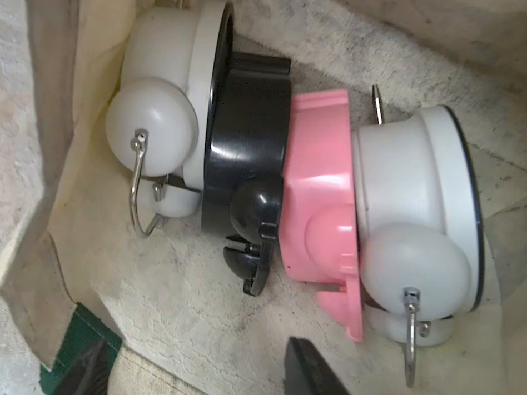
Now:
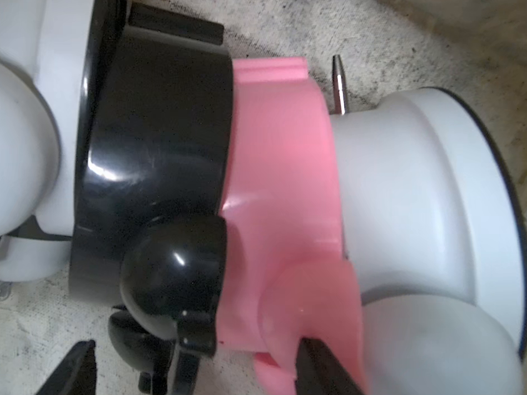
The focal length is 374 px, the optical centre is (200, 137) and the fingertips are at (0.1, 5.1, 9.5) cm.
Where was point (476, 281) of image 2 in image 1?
[446, 223]
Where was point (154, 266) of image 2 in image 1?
[249, 201]
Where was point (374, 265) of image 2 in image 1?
[388, 212]
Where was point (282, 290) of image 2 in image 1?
[316, 224]
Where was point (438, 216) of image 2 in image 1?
[425, 186]
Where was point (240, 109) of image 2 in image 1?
[296, 123]
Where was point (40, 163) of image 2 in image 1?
[190, 134]
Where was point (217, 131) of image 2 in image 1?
[279, 133]
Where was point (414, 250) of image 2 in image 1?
[411, 205]
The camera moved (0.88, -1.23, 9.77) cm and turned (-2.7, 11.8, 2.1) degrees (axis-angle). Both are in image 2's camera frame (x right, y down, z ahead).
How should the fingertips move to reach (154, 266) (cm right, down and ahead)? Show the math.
Same point in image 1: (249, 201)
Lens distortion: small
With the camera's turn undone = (249, 201) rotated by (2.7, -11.8, -2.1) degrees = (174, 182)
Parallax in y = 182 − 266 = -84 px
Pixels from centre = 182 − 137 = 45 px
Depth = (focal length × move down − pixels from centre × move ahead) ÷ parallax = (374 × (-1.23) − 45 × 9.77) ÷ (-84) = (-460.02 − 439.65) ÷ (-84) = -899.67 ÷ (-84) = 10.7 cm
Right of the camera ≈ -1.3 cm
Down from the camera ≈ 3.4 cm
From the fingertips = (right, down, depth) − fingertips = (-1.3, 3.4, 10.7) − (0.1, 5.1, 9.5) = (-1.4, -1.7, 1.2) cm
Would the fingertips close on that exact spot? no
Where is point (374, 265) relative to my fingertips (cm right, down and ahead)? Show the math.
Same point in image 1: (388, 212)
Lens distortion: small
With the camera's turn undone = (388, 212) rotated by (2.7, -11.8, -2.1) degrees = (300, 184)
Parallax in y = 184 − 265 = -81 px
Pixels from centre = 184 − 137 = 47 px
Depth = (focal length × move down − pixels from centre × move ahead) ÷ parallax = (374 × (-1.23) − 47 × 9.77) ÷ (-81) = (-460.02 − 459.19) ÷ (-81) = -919.21 ÷ (-81) = 11.3 cm
Right of the camera ≈ 5.3 cm
Down from the camera ≈ 3.6 cm
From the fingertips = (right, down, depth) − fingertips = (5.3, 3.6, 11.3) − (0.1, 5.1, 9.5) = (5.2, -1.5, 1.8) cm
Would the fingertips close on that exact spot? no
